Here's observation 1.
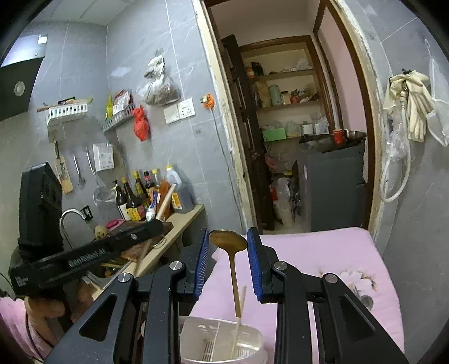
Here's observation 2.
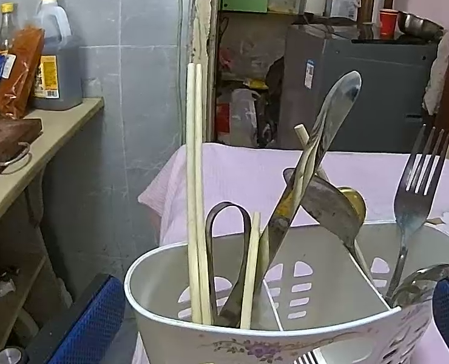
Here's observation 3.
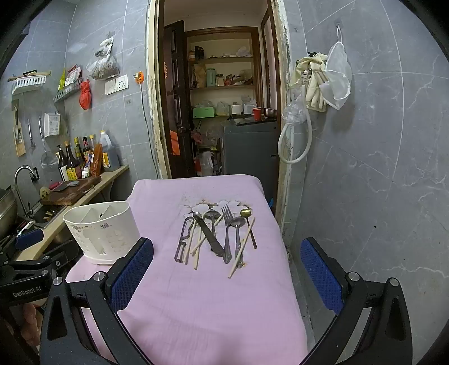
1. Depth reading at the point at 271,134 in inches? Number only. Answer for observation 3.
48.8
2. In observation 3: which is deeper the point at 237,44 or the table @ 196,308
point at 237,44
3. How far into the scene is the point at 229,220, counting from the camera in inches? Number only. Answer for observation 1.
36.2
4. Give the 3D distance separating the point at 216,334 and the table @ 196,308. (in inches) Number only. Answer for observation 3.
2.2
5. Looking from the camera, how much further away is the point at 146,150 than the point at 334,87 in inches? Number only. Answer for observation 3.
19.4
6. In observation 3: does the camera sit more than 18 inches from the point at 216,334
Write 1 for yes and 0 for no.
0
